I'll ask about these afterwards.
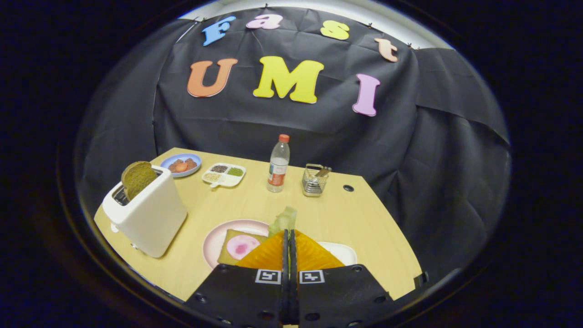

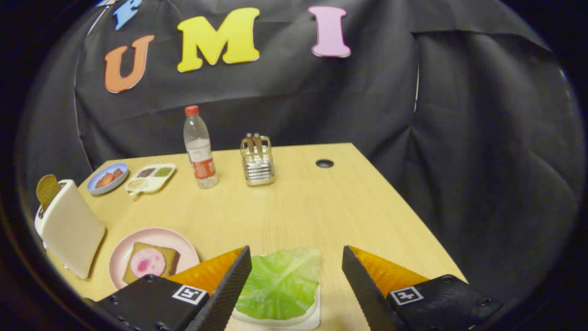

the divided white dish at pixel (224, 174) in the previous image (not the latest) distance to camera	0.560 metres
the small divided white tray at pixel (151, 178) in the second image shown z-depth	0.487 metres
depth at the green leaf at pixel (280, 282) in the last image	0.219 metres
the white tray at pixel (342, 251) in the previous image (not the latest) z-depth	0.318 metres
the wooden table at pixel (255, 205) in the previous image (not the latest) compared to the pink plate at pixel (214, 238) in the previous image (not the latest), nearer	The pink plate
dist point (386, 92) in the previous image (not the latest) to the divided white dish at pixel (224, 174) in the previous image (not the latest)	1.064 metres
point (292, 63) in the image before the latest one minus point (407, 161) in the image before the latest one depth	-0.174 metres
